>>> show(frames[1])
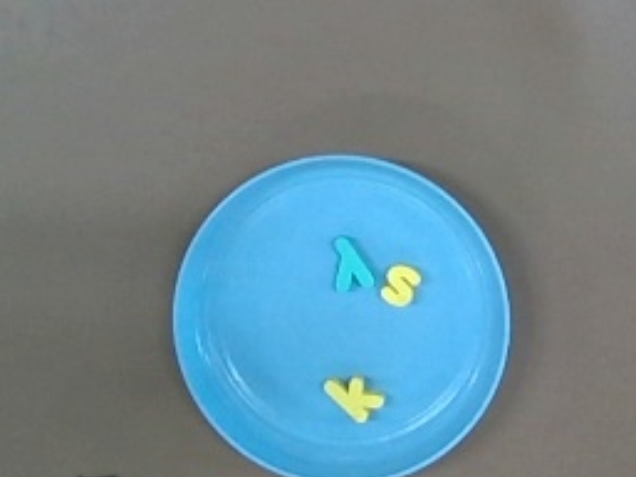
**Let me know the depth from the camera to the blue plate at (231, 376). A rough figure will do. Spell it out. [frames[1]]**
six hundred five millimetres

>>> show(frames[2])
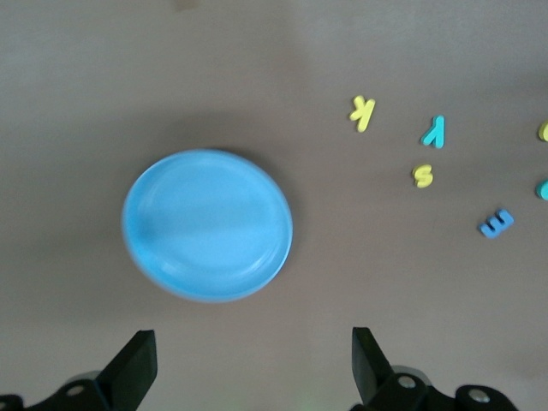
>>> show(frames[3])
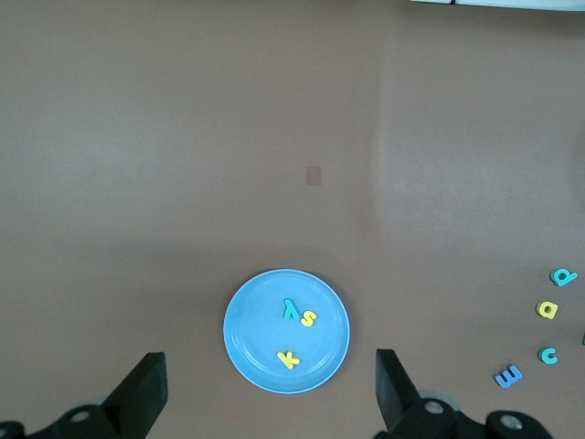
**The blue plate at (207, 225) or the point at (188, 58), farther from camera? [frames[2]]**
the blue plate at (207, 225)

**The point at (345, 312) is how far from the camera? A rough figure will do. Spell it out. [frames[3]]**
five hundred forty-four millimetres

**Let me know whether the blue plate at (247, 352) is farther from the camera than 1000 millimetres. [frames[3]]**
no

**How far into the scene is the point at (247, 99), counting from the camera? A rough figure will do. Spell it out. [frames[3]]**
five hundred sixty millimetres

